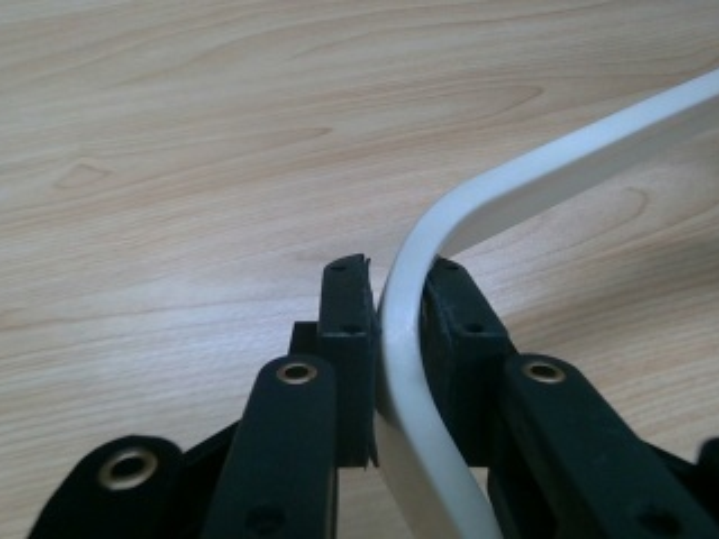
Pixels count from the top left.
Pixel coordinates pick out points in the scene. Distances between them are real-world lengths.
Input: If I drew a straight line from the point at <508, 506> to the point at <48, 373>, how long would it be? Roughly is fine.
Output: about 15 cm
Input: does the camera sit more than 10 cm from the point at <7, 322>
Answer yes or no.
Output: yes
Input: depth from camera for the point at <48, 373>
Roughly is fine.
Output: about 16 cm
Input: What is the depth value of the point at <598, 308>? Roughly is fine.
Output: about 17 cm
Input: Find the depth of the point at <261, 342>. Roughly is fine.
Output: about 16 cm
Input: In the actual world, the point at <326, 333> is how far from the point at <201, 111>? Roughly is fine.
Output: about 16 cm
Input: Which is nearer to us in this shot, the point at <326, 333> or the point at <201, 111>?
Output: the point at <326, 333>
